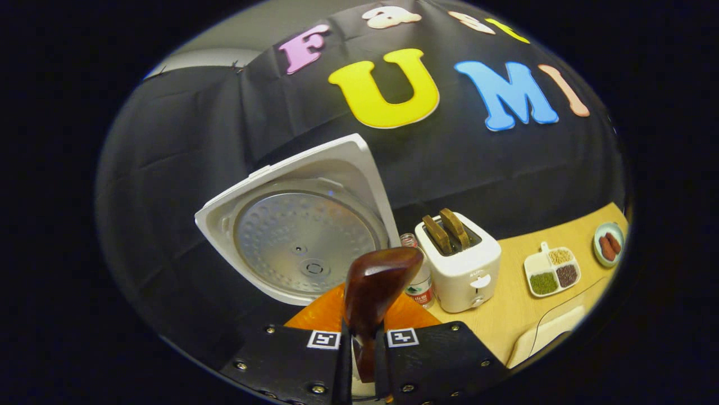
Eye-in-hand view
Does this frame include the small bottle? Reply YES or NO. YES.
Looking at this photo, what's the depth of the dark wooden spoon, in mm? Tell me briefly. Approximately 68 millimetres.
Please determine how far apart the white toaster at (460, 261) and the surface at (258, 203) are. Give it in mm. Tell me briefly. Just about 274 millimetres.
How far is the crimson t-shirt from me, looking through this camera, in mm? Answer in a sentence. I can't see the crimson t-shirt here.
